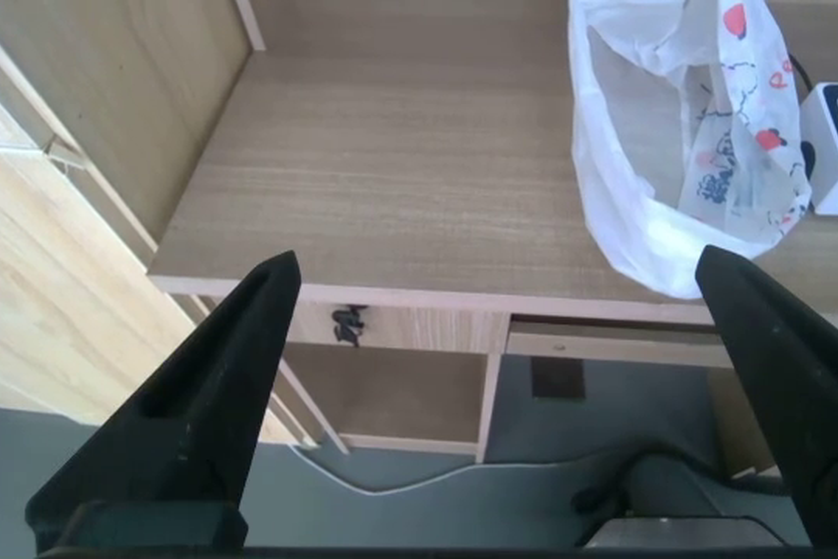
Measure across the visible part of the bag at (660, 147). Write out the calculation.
Real span: about 19.2 cm
Opposite edges: (573, 151), (799, 142)
Apparent span = sqrt((799 - 573)^2 + (151 - 142)^2) = 226 px
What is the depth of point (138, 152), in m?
0.443
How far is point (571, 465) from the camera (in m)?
1.033
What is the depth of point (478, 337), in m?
0.525
